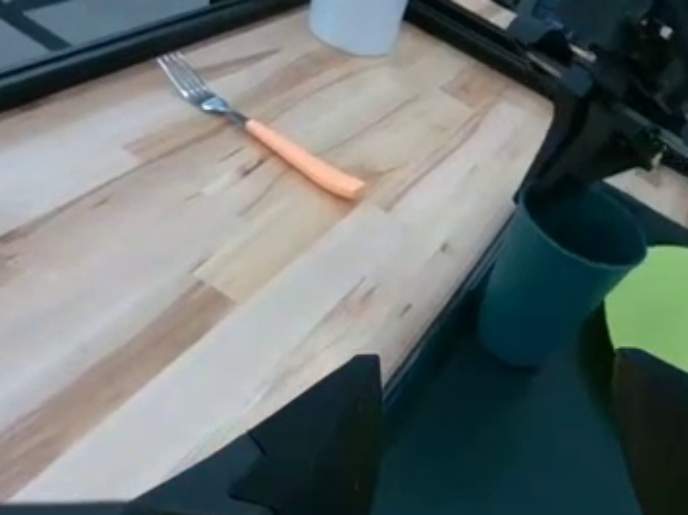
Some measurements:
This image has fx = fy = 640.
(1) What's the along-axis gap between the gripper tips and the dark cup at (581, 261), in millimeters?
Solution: About 228 mm along the axis.
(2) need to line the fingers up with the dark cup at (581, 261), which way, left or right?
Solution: Pretty sure it's right.
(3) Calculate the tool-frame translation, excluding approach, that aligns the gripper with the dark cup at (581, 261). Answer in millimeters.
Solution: The gripper should go 67 mm right and 58 mm down.
